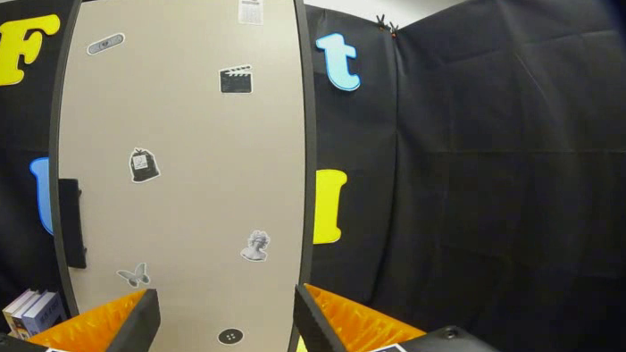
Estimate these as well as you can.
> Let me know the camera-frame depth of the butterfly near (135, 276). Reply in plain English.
Somewhere near 33.0 cm.
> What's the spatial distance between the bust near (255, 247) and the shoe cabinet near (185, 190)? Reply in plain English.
approx 13.1 cm
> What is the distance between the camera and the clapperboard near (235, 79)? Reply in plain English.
Maybe 36.6 cm.
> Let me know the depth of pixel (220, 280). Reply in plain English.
It's roughly 37.4 cm from the lens.
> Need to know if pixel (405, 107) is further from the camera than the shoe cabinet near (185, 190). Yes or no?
yes
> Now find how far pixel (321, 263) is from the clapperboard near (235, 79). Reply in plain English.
Roughly 92.8 cm.
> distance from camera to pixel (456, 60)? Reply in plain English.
That's 96.2 cm.
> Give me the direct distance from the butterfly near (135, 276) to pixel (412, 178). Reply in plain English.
Estimated: 110.8 cm.
